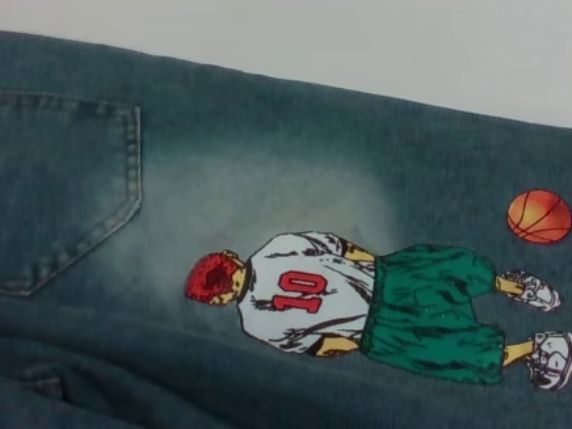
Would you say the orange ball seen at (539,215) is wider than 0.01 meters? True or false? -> true
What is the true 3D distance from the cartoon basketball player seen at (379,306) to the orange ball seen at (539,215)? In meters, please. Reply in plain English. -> The distance is about 0.08 meters.
